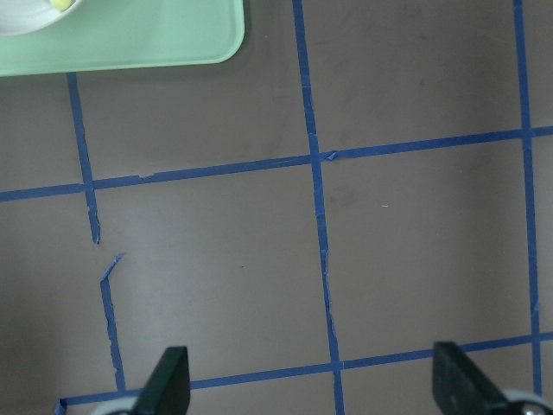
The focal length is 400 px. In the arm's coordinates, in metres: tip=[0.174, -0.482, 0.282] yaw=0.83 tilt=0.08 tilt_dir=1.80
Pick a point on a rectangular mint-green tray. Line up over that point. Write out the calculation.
Rectangular mint-green tray: at (108, 34)
Going straight down, the gripper lands at: (279, 252)
Offset right in the image ≈ -0.172 m
Offset up in the image ≈ 0.232 m
Image right, in the arm's axes = (cos(yaw), sin(yaw)) = (cos(0.83), sin(0.83)) = (0.675, 0.738)
Image up, in the arm's axes = (-sin(yaw), cos(yaw)) = (-0.738, 0.675)
Move = offset right × image right + offset up × image up = -0.172 × (0.675, 0.738) + 0.232 × (-0.738, 0.675) = (-0.287, 0.030) m
Target = tip + move = (0.174, -0.482) + (-0.287, 0.030) = (-0.113, -0.452) m
Length of the move = √((-0.287)² + 0.030²) = 0.289 m
Already lined up (within 0.02 m)? 0.289 ≥ 0.02, so no
